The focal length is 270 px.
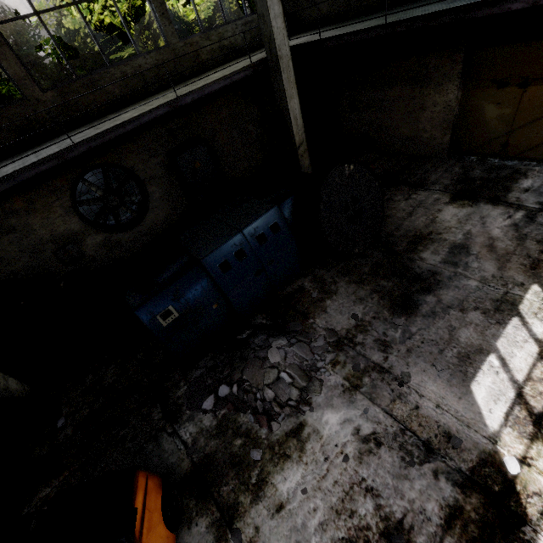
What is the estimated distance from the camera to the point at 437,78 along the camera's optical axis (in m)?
7.80

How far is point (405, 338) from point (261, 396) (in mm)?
2819

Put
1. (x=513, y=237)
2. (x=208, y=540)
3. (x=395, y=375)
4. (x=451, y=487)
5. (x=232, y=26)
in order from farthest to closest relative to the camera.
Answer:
(x=232, y=26) → (x=513, y=237) → (x=395, y=375) → (x=208, y=540) → (x=451, y=487)

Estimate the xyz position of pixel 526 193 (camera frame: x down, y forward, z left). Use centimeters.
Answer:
(-194, 680, -639)

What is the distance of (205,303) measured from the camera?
5512 mm

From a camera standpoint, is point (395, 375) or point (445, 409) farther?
point (395, 375)

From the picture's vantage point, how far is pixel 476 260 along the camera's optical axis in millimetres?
5812

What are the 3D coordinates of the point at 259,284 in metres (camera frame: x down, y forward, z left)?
(0.30, 6.14, 0.28)

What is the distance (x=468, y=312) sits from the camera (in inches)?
199

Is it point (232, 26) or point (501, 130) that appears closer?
point (501, 130)

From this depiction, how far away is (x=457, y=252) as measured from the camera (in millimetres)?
6090

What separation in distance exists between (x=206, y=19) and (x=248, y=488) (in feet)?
53.3

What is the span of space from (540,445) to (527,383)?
2.76 ft

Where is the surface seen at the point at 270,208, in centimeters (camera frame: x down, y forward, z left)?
(-140, 600, 3)

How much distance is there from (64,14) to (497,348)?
18158mm

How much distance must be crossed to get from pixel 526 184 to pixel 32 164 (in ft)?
37.5

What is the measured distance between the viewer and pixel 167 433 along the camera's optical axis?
4961mm

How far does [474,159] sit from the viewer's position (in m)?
8.43

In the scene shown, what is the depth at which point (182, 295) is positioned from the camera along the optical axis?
5.29 meters

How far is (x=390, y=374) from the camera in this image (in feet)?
15.2

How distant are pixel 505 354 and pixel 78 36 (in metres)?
17.7

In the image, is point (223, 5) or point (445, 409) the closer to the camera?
point (445, 409)

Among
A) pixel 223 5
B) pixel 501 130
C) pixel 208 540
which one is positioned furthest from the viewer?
pixel 223 5
